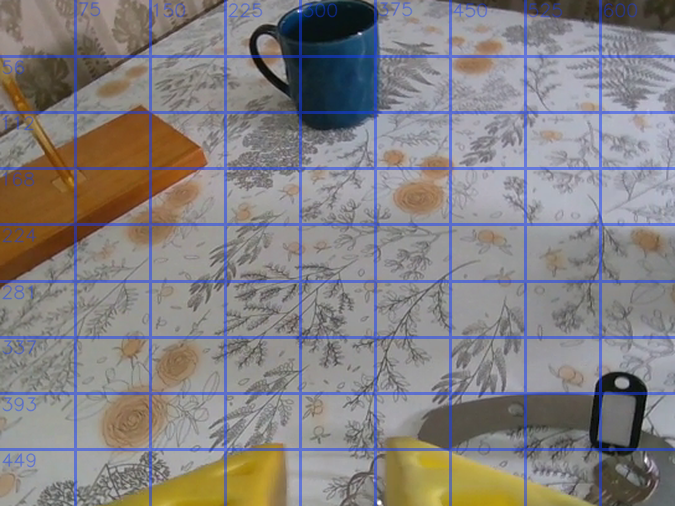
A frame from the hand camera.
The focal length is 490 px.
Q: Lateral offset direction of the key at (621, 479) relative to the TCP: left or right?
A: Right
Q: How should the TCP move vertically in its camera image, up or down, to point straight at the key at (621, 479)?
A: Down
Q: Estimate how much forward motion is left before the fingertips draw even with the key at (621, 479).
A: About 103 millimetres
